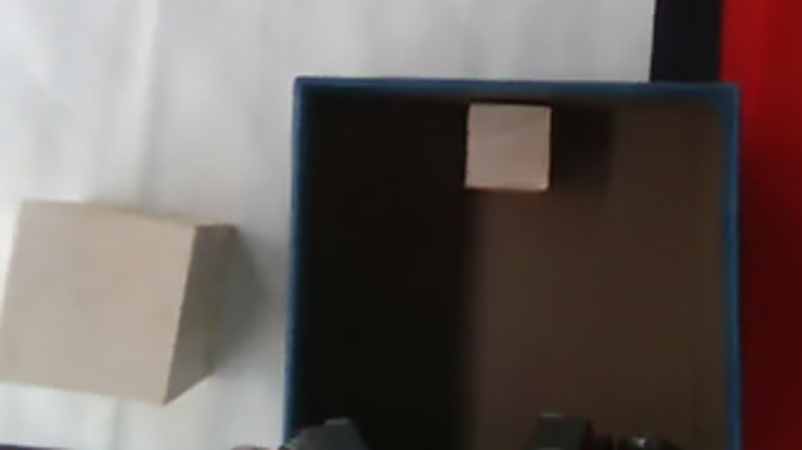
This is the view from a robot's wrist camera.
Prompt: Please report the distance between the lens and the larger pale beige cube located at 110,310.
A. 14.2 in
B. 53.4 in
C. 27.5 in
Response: A.

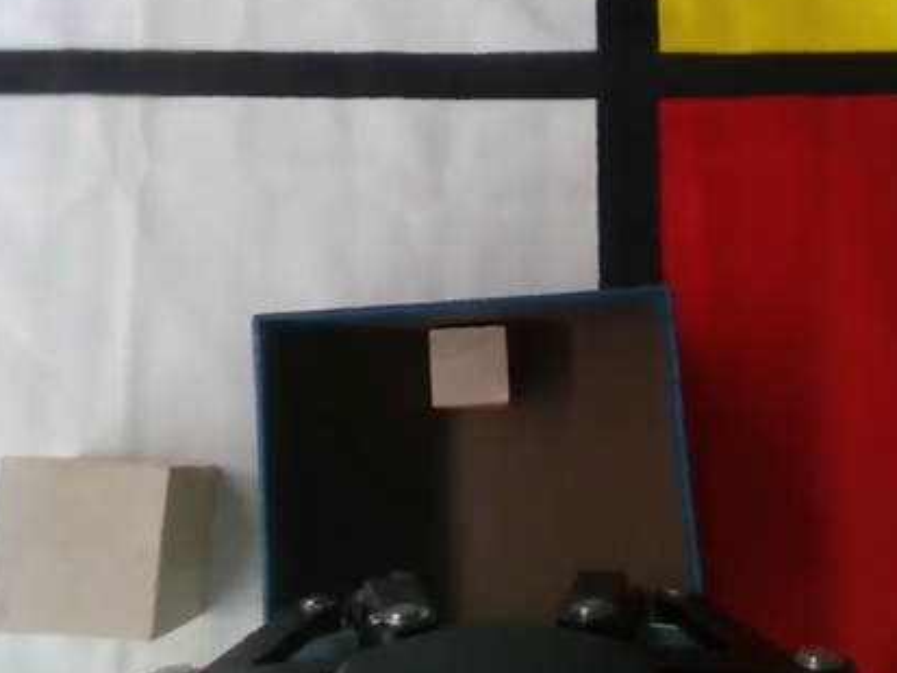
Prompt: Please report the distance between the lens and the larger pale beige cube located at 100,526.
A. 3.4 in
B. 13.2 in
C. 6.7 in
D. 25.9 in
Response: B.

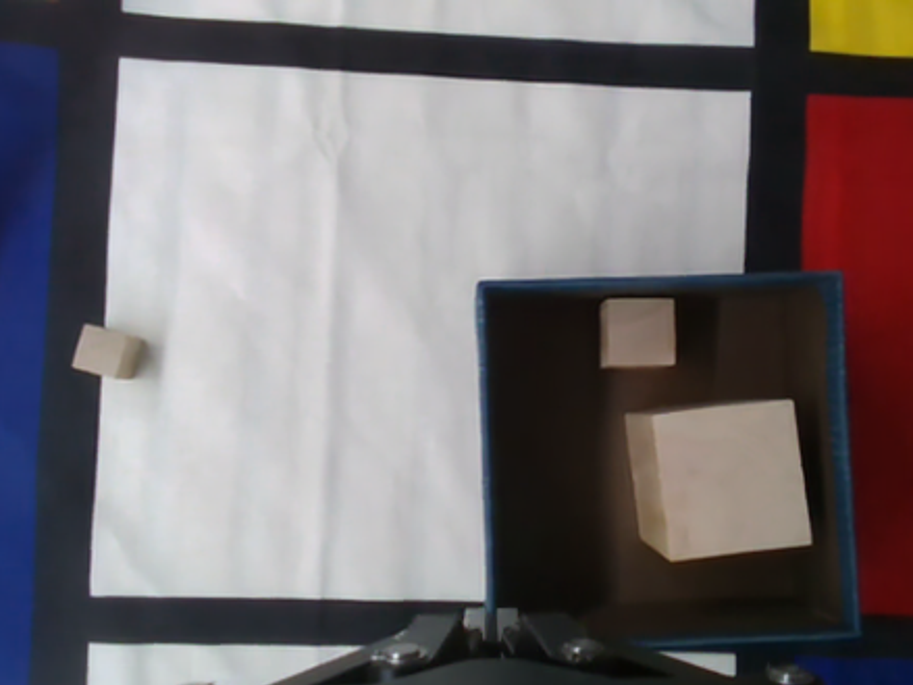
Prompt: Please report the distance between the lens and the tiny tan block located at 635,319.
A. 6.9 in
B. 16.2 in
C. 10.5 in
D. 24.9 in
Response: B.

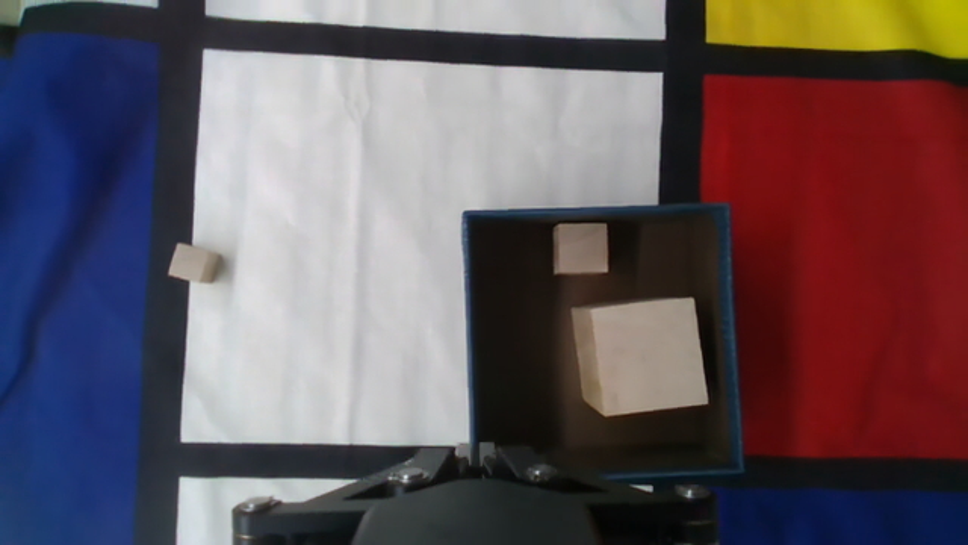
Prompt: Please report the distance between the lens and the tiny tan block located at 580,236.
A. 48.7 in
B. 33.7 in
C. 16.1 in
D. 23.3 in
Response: C.

